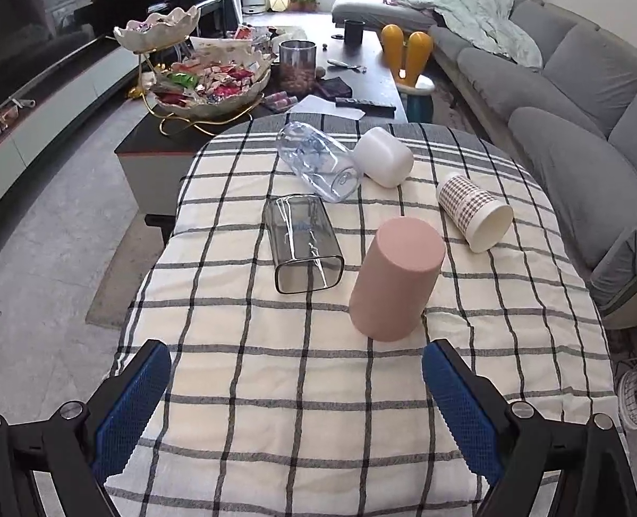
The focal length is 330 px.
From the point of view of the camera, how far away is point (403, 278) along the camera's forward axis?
24.0 cm

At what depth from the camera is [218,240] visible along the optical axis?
0.369 m

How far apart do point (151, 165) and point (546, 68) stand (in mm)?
2098

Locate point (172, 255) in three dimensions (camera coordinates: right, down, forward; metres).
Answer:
(-0.168, -0.003, 0.352)

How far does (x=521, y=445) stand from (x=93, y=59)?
86.57 inches

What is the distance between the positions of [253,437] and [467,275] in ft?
0.951

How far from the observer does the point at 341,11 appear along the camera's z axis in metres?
1.950

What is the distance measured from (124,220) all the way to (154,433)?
1.025m

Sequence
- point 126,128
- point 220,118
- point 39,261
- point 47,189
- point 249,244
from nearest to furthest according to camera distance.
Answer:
1. point 249,244
2. point 220,118
3. point 39,261
4. point 47,189
5. point 126,128

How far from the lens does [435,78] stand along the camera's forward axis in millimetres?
1994

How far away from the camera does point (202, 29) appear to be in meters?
2.330

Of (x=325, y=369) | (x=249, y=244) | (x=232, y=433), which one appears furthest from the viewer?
(x=249, y=244)

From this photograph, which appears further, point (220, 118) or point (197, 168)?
point (220, 118)

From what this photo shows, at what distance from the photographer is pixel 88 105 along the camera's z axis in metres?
1.321

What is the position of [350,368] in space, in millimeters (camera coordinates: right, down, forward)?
(30, 101, 287)

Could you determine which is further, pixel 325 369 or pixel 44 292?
pixel 44 292

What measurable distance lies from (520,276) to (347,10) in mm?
2457

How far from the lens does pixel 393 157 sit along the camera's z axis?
15.79 inches

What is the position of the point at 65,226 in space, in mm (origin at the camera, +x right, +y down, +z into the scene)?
(-998, -124, 1006)

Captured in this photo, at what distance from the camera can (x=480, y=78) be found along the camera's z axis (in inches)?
47.71

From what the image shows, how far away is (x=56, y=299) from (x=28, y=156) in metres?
0.753

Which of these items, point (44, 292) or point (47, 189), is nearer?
point (44, 292)

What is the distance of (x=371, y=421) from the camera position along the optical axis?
0.257 meters
